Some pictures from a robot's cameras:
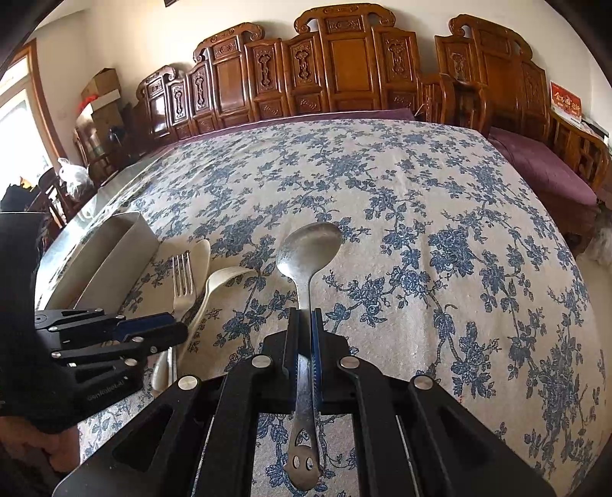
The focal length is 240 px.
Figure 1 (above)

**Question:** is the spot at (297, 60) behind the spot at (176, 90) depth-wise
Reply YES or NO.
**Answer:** NO

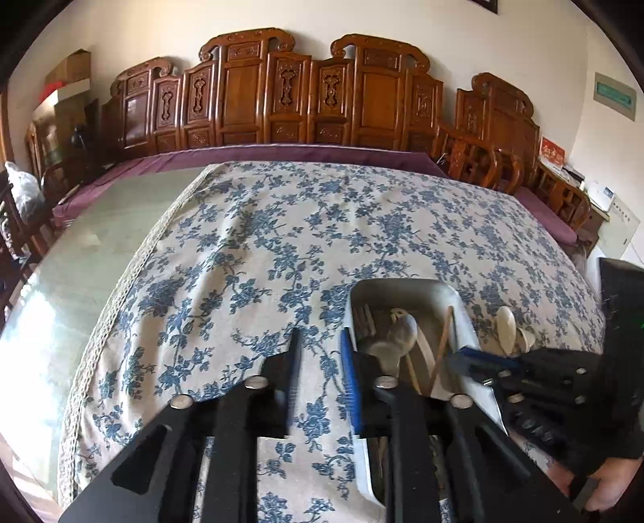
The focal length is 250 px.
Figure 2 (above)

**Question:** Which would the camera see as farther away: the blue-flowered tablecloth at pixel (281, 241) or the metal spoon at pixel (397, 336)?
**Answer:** The farther one is the blue-flowered tablecloth.

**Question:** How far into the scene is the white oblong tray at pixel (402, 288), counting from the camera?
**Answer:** Close to 25.2 centimeters.

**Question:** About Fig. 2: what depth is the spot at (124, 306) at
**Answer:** 25.1 centimeters, roughly.

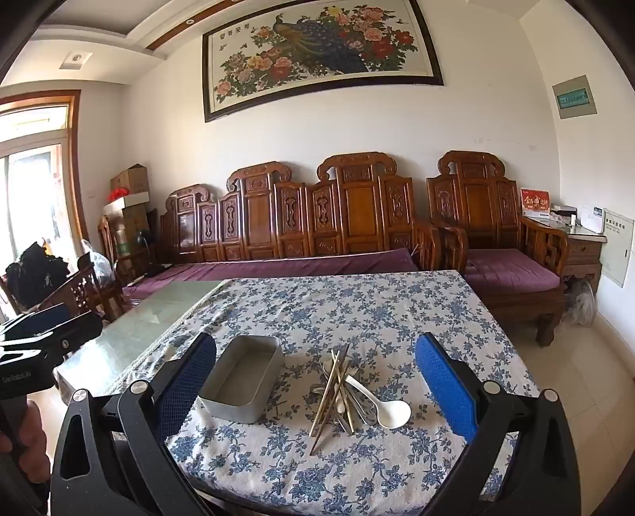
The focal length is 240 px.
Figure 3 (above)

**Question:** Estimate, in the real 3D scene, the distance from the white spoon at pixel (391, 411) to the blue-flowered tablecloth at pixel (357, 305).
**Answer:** About 39.8 centimeters apart.

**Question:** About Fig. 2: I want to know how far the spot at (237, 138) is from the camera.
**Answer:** 109.6 centimeters, roughly.

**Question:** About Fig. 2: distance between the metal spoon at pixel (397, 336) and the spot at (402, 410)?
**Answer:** My estimate is 18.4 centimeters.

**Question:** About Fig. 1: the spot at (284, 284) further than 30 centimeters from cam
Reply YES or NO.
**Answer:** NO

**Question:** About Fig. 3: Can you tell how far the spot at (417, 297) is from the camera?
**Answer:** The camera is 71.2 centimeters from the spot at (417, 297).

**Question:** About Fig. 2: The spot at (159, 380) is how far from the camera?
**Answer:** Maybe 19.7 centimeters.

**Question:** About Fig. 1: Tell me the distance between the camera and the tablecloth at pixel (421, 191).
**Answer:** The tablecloth at pixel (421, 191) sits about 26.1 centimeters away.

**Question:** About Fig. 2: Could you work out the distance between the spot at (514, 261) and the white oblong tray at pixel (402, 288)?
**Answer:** Estimated: 31.7 centimeters.

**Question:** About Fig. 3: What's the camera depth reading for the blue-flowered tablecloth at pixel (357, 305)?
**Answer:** I'd estimate 72.6 centimeters.

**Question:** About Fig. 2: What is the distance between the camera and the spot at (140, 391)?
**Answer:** Maybe 18.1 centimeters.

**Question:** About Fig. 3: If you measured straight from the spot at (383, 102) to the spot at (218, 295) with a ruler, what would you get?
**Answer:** 151.7 centimeters or so.

